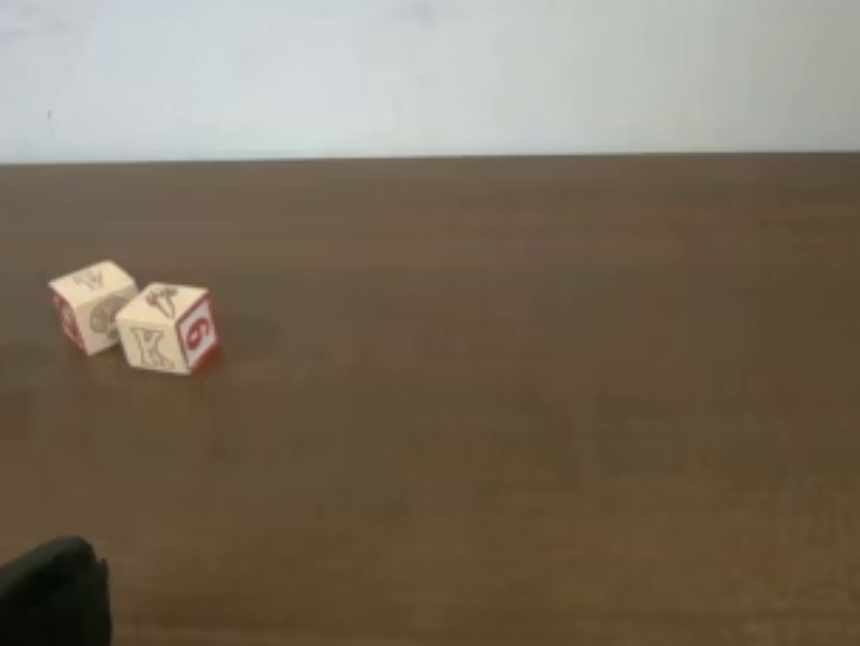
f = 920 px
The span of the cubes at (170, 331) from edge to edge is 4 centimetres.
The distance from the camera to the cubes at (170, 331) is 41 centimetres.
